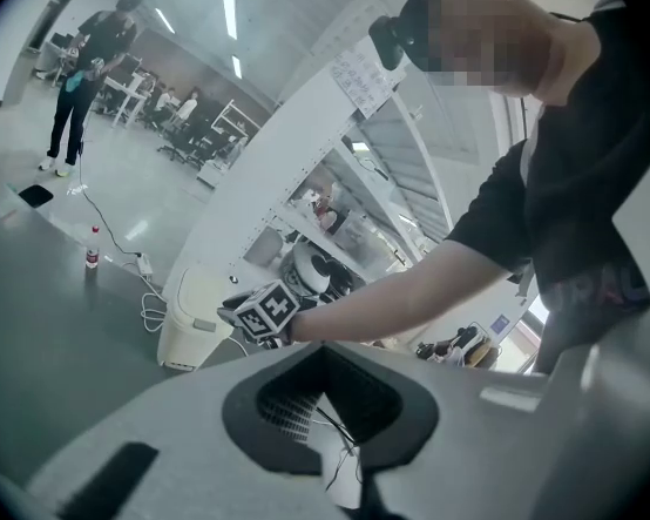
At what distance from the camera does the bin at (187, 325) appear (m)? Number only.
0.40
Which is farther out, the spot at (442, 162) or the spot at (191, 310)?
spot at (442, 162)
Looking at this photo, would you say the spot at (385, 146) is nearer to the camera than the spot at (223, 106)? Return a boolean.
true
